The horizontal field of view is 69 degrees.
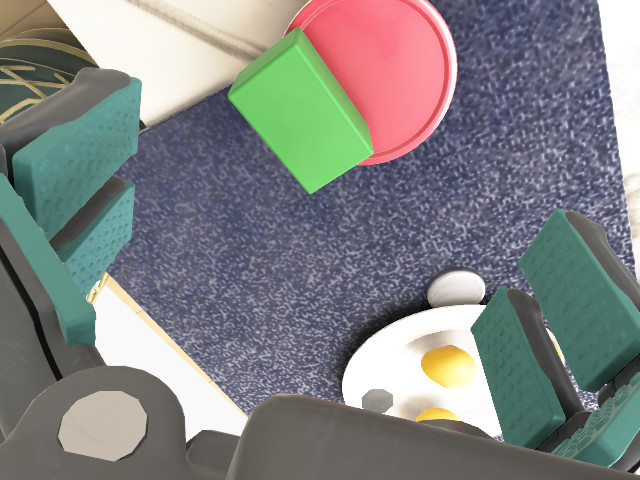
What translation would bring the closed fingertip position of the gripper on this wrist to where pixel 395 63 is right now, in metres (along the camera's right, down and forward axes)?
(0.039, -0.094, 0.128)

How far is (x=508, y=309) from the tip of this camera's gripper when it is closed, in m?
0.058

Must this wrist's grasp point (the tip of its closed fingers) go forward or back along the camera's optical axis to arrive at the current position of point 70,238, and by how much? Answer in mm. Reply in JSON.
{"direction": "back", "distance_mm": 29}

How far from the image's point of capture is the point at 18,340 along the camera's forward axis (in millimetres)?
56

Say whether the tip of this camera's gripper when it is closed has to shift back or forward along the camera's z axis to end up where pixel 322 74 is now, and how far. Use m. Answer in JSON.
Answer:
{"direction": "forward", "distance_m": 0.100}

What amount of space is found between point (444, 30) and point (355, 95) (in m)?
0.058

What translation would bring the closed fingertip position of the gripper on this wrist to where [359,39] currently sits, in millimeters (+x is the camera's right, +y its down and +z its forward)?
(18, -105, 121)

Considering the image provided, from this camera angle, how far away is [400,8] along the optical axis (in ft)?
0.813

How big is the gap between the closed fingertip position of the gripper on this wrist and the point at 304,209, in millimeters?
241

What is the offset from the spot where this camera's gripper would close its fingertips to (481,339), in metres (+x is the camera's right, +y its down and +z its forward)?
(0.047, 0.036, 0.012)

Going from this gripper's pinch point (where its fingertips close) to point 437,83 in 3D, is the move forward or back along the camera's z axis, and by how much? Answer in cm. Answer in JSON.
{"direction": "forward", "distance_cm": 13.4}

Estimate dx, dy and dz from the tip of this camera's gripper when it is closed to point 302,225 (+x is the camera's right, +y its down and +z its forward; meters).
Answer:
(-0.018, -0.007, 0.249)

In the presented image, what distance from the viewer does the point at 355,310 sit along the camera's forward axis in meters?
0.440

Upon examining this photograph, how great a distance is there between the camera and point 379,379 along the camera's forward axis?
1.584 feet

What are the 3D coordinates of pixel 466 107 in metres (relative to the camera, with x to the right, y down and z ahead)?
(0.102, -0.093, 0.328)

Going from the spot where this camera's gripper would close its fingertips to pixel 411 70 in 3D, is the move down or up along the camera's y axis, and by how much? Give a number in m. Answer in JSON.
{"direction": "up", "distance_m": 0.091}

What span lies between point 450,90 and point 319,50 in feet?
0.258

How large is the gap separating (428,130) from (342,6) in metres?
0.087

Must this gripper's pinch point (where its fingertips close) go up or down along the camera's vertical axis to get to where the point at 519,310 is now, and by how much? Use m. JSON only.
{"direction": "down", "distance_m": 0.026}

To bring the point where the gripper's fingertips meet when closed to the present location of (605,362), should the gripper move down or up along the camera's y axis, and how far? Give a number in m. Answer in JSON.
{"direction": "down", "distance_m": 0.031}
